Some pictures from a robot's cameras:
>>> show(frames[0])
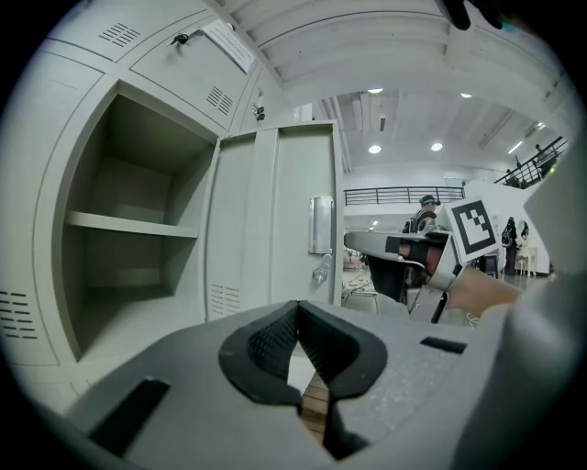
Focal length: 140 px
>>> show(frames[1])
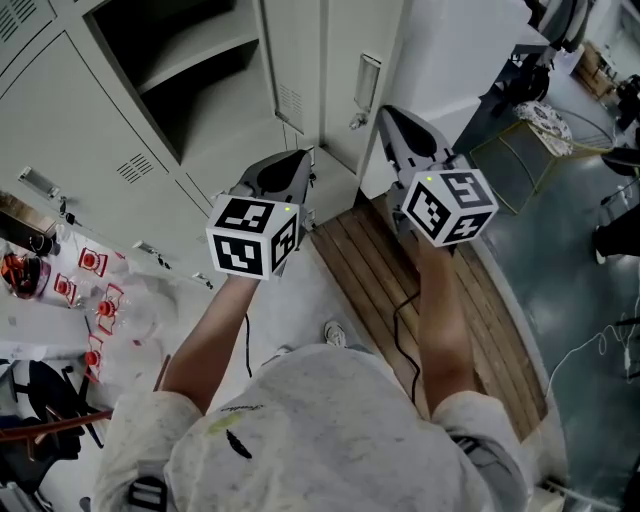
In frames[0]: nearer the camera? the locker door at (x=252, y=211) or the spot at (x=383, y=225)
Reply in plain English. Checking the locker door at (x=252, y=211) against the spot at (x=383, y=225), the one with less depth is the locker door at (x=252, y=211).
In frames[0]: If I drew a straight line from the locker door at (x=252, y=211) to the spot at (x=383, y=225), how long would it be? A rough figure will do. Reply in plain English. A straight line from the locker door at (x=252, y=211) to the spot at (x=383, y=225) would be 638 cm long.
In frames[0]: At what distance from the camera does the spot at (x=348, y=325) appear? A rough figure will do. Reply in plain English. Measured from the camera, the spot at (x=348, y=325) is 7 cm away.
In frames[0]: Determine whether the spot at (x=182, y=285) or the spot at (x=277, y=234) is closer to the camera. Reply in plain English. Comparing the spot at (x=182, y=285) and the spot at (x=277, y=234), the smaller distance from the camera belongs to the spot at (x=277, y=234).
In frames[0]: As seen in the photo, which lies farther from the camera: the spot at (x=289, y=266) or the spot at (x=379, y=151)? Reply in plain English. From the camera's viewpoint, the farther of the spot at (x=289, y=266) and the spot at (x=379, y=151) is the spot at (x=379, y=151).
